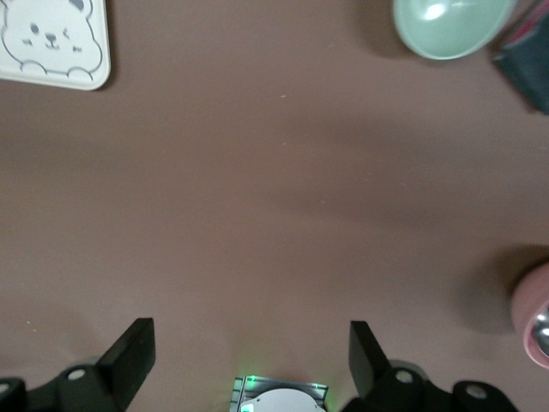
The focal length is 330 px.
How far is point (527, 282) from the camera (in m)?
0.518
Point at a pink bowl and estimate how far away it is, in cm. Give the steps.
Location: (530, 296)
Edges: (530, 272), (530, 356)
Span in the image = 356 - 272 = 84 px
Physical span: about 13.1 cm
Depth = focal length * physical span / span in the image = 330 * 13.1 / 84 = 51.5 cm
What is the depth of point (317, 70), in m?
0.415
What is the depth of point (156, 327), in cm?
61.3
